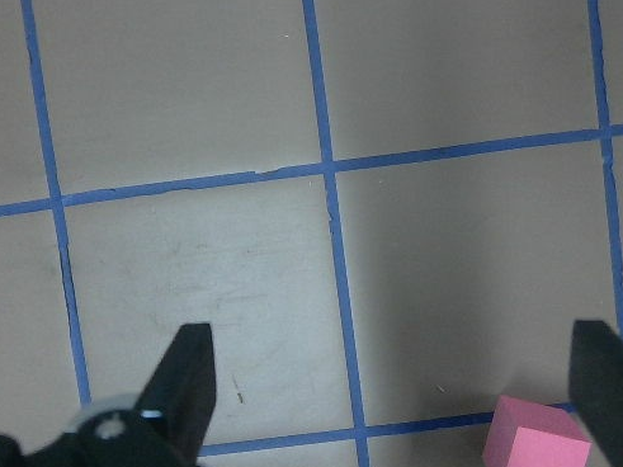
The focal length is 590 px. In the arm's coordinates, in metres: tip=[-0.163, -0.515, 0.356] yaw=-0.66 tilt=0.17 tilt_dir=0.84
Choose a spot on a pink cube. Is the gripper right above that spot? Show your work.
Pink cube: at (537, 448)
Going straight down, the gripper lands at: (367, 218)
Gap right in the picture ≈ 0.130 m
Gap up in the picture ≈ -0.177 m
Picture right, in the arm's axes = (cos(yaw), sin(yaw)) = (cos(-0.66), sin(-0.66)) = (0.790, -0.613)
Picture up, in the arm's axes = (-sin(yaw), cos(yaw)) = (0.613, 0.790)
Move = gap right * picture right + gap up * picture up = 0.130 * (0.790, -0.613) + (-0.177) * (0.613, 0.790) = (-0.006, -0.220) m
Target = tip + move = (-0.163, -0.515) + (-0.006, -0.220) = (-0.169, -0.735) m
Distance to move = sqrt((-0.006)^2 + (-0.220)^2) = 0.220 m
Lined up (within 0.02 m)? 0.220 >= 0.02, so no
